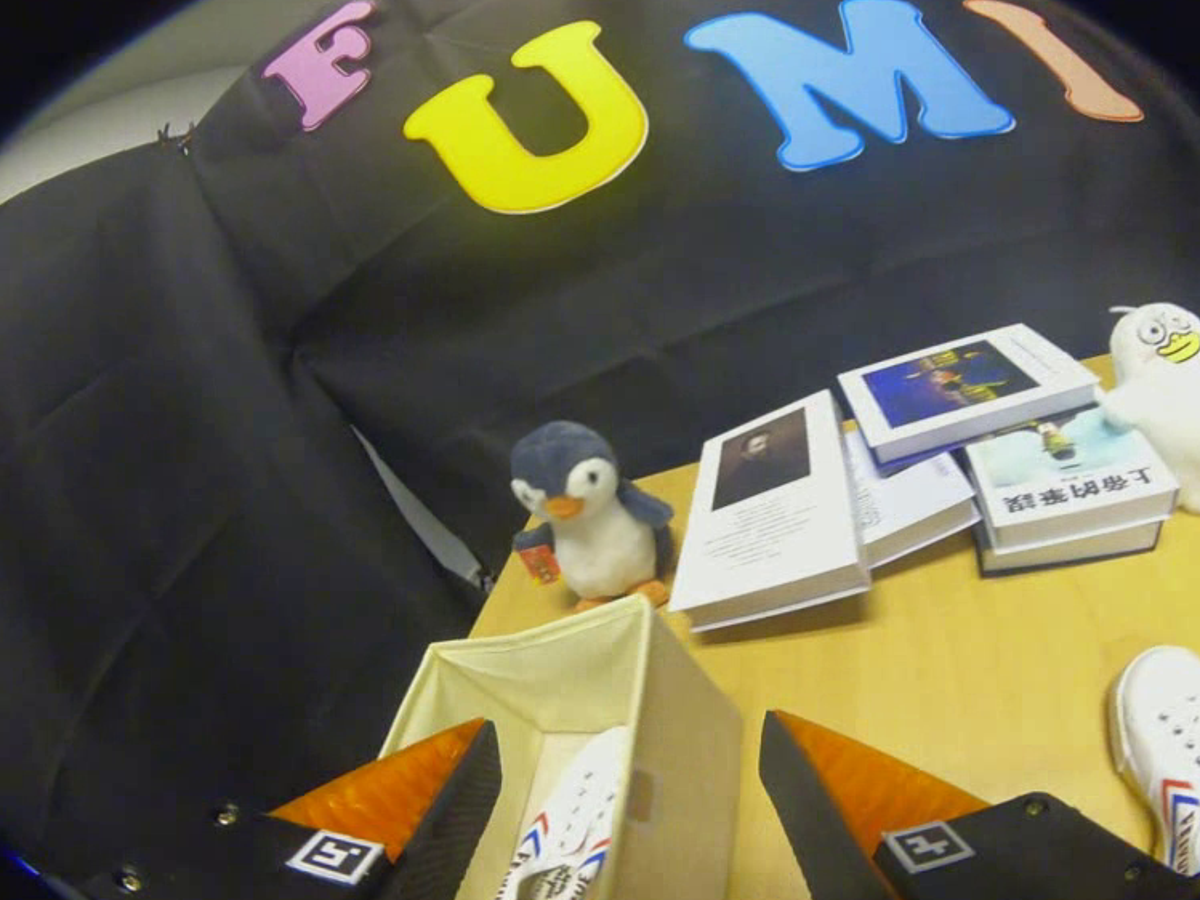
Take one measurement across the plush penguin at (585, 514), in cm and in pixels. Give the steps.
True size ≈ 13.5 cm
Edge pixels: (535, 514), (672, 514)
Apparent size = 672 − 535 = 137 px
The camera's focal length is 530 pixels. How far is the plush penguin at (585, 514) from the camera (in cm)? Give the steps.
Distance = focal length × true size / apparent size = 530 × 13.5 / 137 = 52.2 cm
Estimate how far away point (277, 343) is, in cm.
86.1
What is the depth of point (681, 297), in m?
0.69
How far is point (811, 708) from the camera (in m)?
0.37
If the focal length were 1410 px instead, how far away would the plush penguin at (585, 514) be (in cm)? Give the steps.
Distance = focal length × true size / apparent size = 1410 × 13.5 / 137 = 138.9 cm
